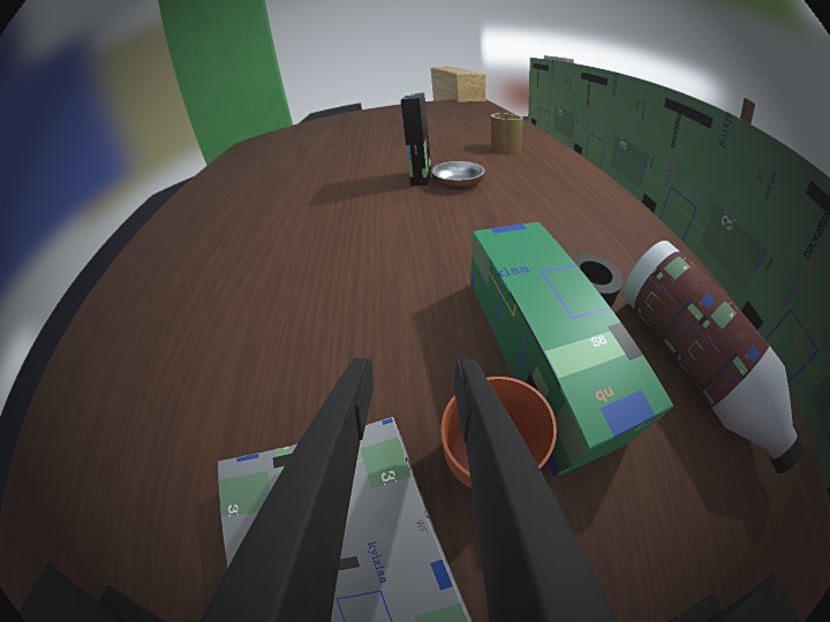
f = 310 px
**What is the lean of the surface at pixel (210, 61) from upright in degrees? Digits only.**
0

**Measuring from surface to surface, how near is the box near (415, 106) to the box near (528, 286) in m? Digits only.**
0.216

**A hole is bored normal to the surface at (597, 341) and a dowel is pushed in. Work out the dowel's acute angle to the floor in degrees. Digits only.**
90

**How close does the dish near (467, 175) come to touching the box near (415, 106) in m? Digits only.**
0.007

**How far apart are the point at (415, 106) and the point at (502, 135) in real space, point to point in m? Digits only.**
0.208

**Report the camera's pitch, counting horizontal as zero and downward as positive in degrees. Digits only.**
47

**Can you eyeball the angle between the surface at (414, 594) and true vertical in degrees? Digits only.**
90

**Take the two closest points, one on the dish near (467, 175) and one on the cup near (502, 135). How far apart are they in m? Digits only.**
0.120

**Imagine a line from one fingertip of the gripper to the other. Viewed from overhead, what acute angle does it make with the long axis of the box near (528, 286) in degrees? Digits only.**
78

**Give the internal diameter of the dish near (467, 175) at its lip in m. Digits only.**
0.070

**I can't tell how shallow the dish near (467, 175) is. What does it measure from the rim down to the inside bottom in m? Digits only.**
0.018

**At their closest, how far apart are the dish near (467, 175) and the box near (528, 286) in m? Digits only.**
0.173

